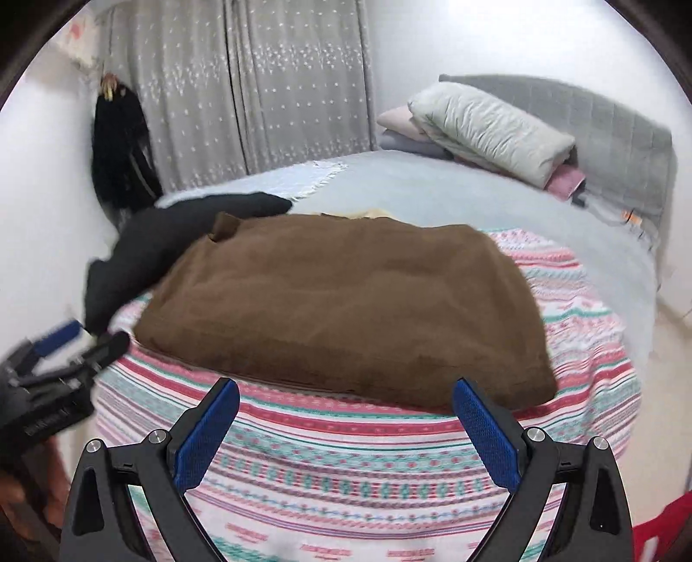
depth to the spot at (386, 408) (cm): 27.6
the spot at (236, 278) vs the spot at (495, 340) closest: spot at (495, 340)
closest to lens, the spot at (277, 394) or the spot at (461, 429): spot at (461, 429)
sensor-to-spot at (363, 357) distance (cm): 27.5
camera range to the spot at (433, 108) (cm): 109.9
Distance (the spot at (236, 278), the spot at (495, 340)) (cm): 38.1
